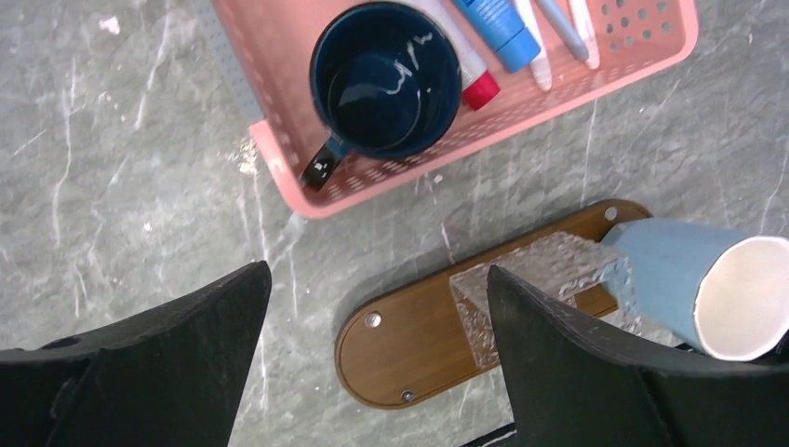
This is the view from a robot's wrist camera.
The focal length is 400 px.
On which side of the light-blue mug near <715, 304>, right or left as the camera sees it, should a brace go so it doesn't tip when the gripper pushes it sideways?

right

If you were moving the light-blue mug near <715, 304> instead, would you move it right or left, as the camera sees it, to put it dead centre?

left

